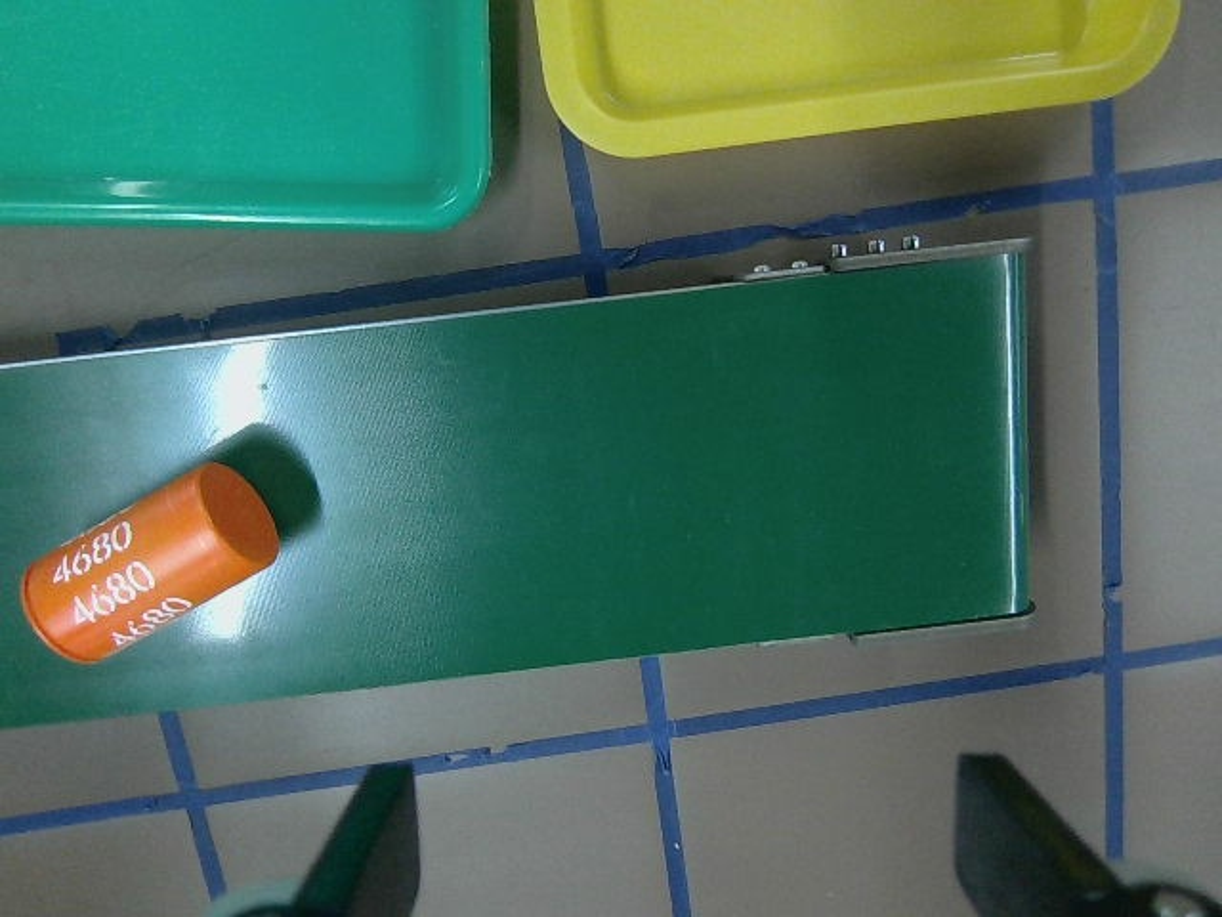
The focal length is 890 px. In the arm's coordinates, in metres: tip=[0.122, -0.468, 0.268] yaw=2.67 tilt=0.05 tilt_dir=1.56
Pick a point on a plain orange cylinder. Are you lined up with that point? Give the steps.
Plain orange cylinder: pixel (197, 535)
Going straight down, the gripper lands at: (634, 524)
Offset right in the image ≈ -0.165 m
Offset up in the image ≈ 0.006 m
Image right, in the arm's axes = (cos(yaw), sin(yaw)) = (cos(2.67), sin(2.67)) = (-0.891, 0.454)
Image up, in the arm's axes = (-sin(yaw), cos(yaw)) = (-0.454, -0.891)
Move = offset right × image right + offset up × image up = -0.165 × (-0.891, 0.454) + 0.006 × (-0.454, -0.891) = (0.144, -0.080) m
Goal = tip + move = (0.122, -0.468) + (0.144, -0.080) = (0.266, -0.548) m
Distance to move = √(0.144² + (-0.080)²) = 0.165 m
Lined up (within 0.02 m)? 0.165 ≥ 0.02, so no
